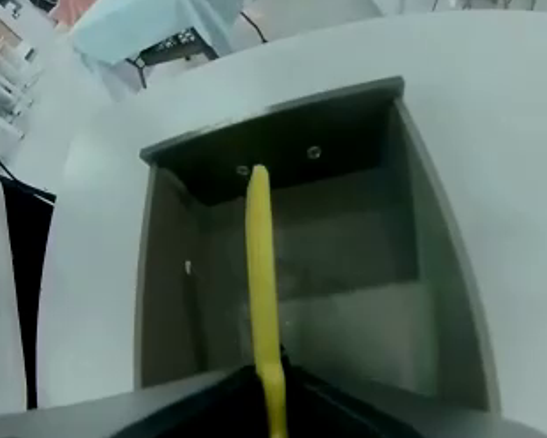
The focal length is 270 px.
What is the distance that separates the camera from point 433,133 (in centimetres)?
13.5

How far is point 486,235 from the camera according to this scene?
4.23 inches

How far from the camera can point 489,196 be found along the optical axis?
0.113m

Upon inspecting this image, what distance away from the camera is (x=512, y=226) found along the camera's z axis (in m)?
0.104

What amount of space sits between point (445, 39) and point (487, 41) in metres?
0.033

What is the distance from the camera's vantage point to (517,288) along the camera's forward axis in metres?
0.094

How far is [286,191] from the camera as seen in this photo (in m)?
0.143

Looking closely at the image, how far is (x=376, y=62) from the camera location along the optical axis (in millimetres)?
166

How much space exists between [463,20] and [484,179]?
15.1 cm

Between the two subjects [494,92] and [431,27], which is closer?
[494,92]

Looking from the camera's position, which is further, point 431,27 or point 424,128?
point 431,27

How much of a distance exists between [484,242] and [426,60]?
0.128 metres

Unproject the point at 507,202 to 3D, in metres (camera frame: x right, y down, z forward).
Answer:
(0.116, -0.010, 0.109)

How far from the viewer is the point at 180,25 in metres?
0.755

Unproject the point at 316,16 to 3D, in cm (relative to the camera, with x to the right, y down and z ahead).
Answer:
(27.4, -129.4, 149.1)

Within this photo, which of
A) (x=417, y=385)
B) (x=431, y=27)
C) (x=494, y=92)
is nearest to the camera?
(x=417, y=385)

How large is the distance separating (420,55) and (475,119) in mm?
64

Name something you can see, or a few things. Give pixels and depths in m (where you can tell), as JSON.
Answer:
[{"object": "thin yellow stick", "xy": [258, 286], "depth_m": 0.095}, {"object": "box", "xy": [182, 297]}]
